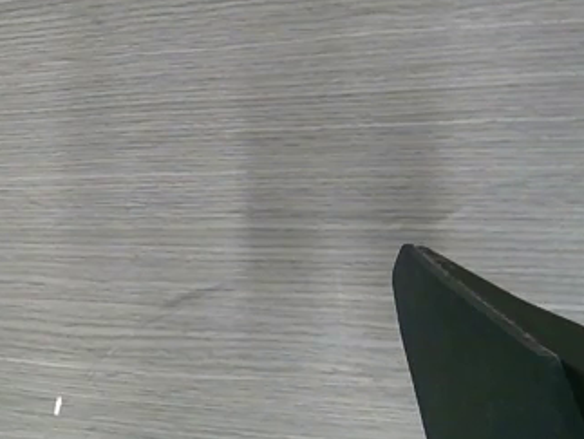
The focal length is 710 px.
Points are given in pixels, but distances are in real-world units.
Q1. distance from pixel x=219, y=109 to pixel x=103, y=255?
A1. approx. 83 millimeters

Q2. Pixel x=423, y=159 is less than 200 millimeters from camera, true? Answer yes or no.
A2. no

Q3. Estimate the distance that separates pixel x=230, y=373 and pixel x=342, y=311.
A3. approx. 54 millimeters

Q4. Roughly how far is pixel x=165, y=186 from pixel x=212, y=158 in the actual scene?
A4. approx. 24 millimeters

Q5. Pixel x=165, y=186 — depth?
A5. approx. 300 millimeters

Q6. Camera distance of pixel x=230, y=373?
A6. approx. 298 millimeters

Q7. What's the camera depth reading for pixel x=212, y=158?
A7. approx. 296 millimeters

